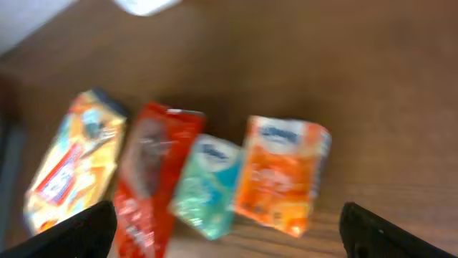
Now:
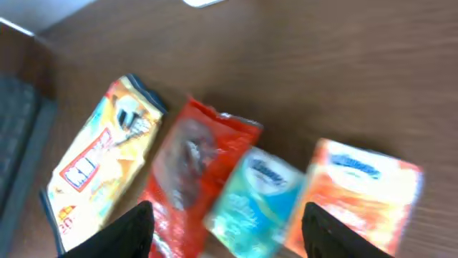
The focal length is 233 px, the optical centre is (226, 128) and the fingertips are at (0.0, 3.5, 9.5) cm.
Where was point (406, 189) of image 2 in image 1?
[316, 144]
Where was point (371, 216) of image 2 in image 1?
[293, 171]
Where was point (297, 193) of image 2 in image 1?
[239, 166]
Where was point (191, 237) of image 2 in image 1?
[159, 222]
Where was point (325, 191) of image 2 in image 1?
[259, 159]
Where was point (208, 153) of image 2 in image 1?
[164, 146]
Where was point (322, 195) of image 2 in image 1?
[257, 163]
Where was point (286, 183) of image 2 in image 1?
[230, 159]
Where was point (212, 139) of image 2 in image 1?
[166, 133]
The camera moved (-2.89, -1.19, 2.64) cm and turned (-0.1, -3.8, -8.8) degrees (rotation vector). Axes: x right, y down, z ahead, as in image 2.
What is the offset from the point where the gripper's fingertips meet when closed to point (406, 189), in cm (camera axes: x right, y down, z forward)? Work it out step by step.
Same point in image 1: (316, 144)
Lens distortion: small
Corrected for the turn = (316, 144) rotated by (0.1, 3.8, 8.8) degrees = (331, 159)
Disparity in x = 331 - 406 = -75 px
Pixels from centre = 331 - 226 = 105 px
Depth = (focal length * move right - pixels from centre * move ahead) / disparity = (233 * (-2.89) - 105 * 2.64) / (-75) = (-673.37 - 277.2) / (-75) = -950.57 / (-75) = 12.7 cm
Right of the camera = (x - centre x) * depth / focal length = (406 - 226) * 12.7 / 233 = 9.8 cm
Down from the camera = (y - centre y) * depth / focal length = (189 - 128) * 12.7 / 233 = 3.3 cm
From the fingertips = (right, down, depth) - fingertips = (9.8, 3.3, 12.7) - (0.0, 3.5, 9.5) = (9.8, -0.2, 3.2) cm
Would the fingertips close on that exact spot? no
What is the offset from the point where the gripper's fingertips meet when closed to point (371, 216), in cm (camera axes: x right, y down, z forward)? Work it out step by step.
Same point in image 1: (293, 171)
Lens distortion: small
Corrected for the turn = (293, 171) rotated by (0.1, 3.8, 8.8) degrees = (302, 183)
Disparity in x = 302 - 371 = -69 px
Pixels from centre = 302 - 226 = 76 px
Depth = (focal length * move right - pixels from centre * move ahead) / disparity = (233 * (-2.89) - 76 * 2.64) / (-69) = (-673.37 - 200.64) / (-69) = -874.01 / (-69) = 12.7 cm
Right of the camera = (x - centre x) * depth / focal length = (371 - 226) * 12.7 / 233 = 7.9 cm
Down from the camera = (y - centre y) * depth / focal length = (216 - 128) * 12.7 / 233 = 4.8 cm
From the fingertips = (right, down, depth) - fingertips = (7.9, 4.8, 12.7) - (0.0, 3.5, 9.5) = (7.9, 1.3, 3.2) cm
Would the fingertips close on that exact spot? no
